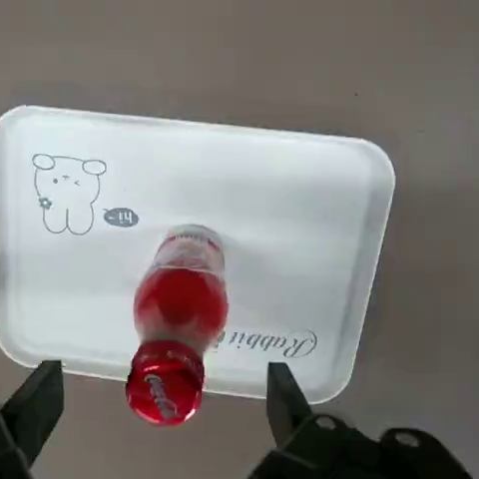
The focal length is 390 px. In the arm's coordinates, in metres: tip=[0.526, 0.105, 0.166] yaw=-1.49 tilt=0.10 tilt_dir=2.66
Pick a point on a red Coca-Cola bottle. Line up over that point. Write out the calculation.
Red Coca-Cola bottle: pixel (171, 319)
Going straight down, the gripper lands at: (166, 370)
Error right in the image ≈ 0.000 m
Error up in the image ≈ 0.015 m
Image right, in the arm's axes = (cos(yaw), sin(yaw)) = (cos(-1.49), sin(-1.49)) = (0.081, -0.997)
Image up, in the arm's axes = (-sin(yaw), cos(yaw)) = (0.997, 0.081)
Move = error right × image right + error up × image up = 0.000 × (0.081, -0.997) + 0.015 × (0.997, 0.081) = (0.015, 0.001) m
New position = tip + move = (0.526, 0.105) + (0.015, 0.001) = (0.541, 0.106) m
Length of the move = √(0.015² + 0.001²) = 0.015 m
Lined up to begin with (within 0.02 m)? 0.015 < 0.02, so yes
